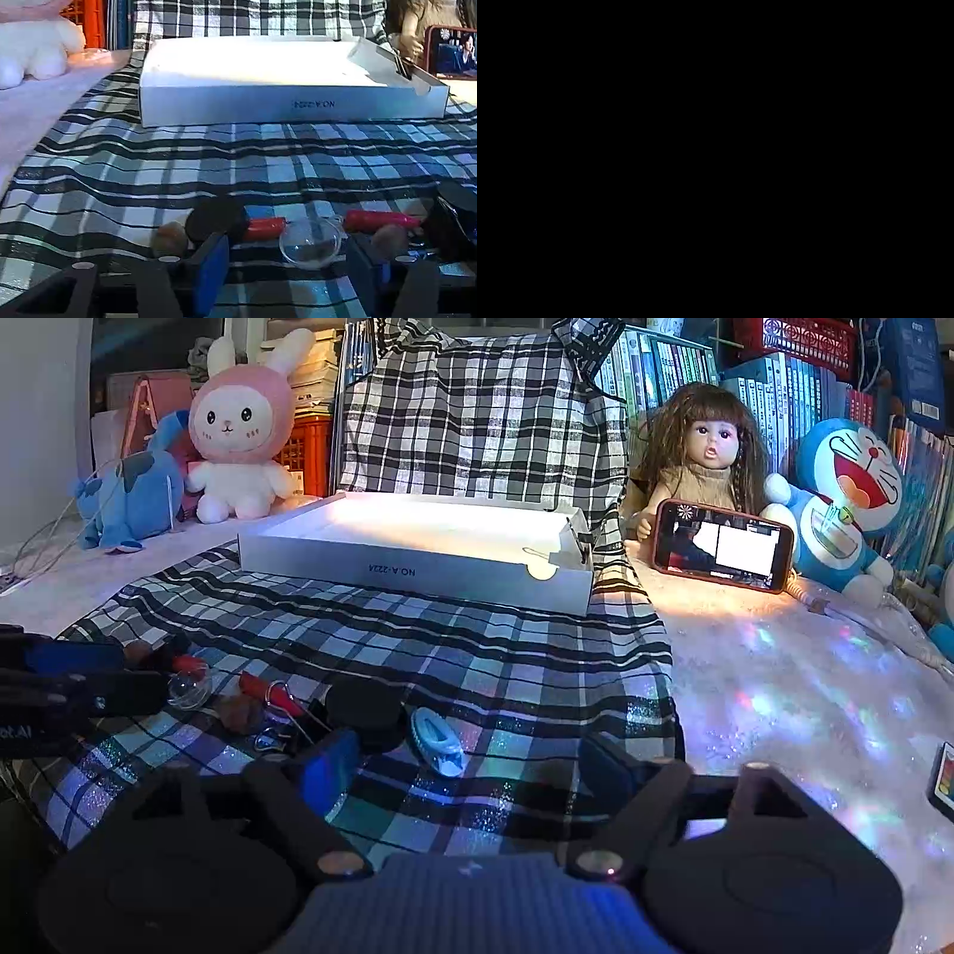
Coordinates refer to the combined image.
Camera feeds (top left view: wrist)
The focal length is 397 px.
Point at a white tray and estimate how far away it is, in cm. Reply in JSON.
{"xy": [292, 107], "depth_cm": 34.1}
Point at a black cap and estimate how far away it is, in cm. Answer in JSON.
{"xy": [457, 207], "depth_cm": 20.8}
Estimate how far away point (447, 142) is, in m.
0.34
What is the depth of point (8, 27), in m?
0.41
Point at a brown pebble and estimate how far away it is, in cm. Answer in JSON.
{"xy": [168, 237], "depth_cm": 18.5}
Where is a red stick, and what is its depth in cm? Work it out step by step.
Position in the image: (264, 228)
Edges: (246, 229), (284, 229)
Size in the image = 284 - 246 = 38 px
Physical size ≈ 2.0 cm
Depth = focal length · physical size / size in the image = 397 · 2.0 / 38 = 20.9 cm
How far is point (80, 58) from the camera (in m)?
0.53
